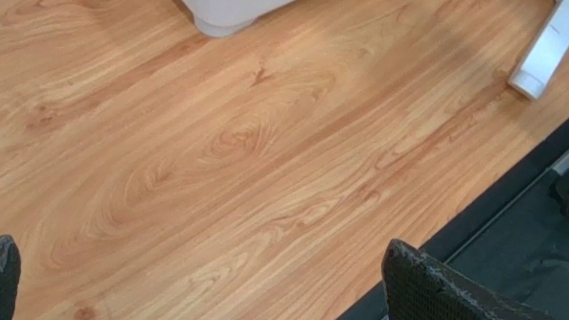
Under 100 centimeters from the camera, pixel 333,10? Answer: Yes
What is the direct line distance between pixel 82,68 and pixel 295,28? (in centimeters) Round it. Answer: About 21 centimeters
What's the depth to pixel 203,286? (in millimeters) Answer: About 471 millimeters
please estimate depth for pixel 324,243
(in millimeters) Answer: About 515 millimeters
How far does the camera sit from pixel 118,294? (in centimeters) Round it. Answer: About 45 centimeters
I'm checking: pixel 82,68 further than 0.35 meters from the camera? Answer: Yes
